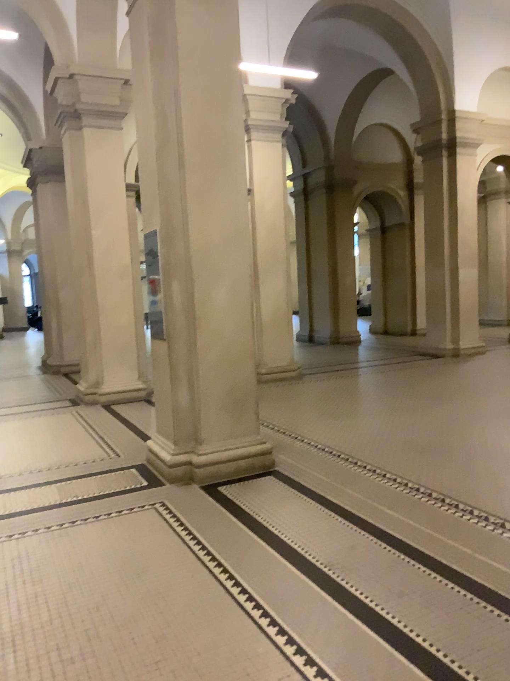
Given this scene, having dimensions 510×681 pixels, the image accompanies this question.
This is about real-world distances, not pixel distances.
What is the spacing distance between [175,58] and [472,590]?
4.11 meters

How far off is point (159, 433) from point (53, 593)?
205 cm

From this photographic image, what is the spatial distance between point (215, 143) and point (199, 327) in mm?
1485

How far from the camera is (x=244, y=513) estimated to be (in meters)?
3.82

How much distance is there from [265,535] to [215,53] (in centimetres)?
364

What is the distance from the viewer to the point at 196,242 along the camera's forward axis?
4.57 meters

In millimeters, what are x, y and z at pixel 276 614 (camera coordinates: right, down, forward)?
(104, 1305, 2621)

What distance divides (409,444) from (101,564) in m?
2.85

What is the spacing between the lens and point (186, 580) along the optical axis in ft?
9.77

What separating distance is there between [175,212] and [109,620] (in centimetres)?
297

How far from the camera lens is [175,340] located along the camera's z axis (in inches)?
187

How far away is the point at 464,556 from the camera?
10.1 ft

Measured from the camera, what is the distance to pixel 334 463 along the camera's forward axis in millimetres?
4695

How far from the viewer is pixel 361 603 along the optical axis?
105 inches

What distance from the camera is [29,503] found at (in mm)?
4152

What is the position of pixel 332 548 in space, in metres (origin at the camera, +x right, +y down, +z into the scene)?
(0.45, 1.24, 3.26)

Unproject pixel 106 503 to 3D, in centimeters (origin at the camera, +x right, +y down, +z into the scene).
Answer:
(-107, 123, 411)

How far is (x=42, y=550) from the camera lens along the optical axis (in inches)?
134
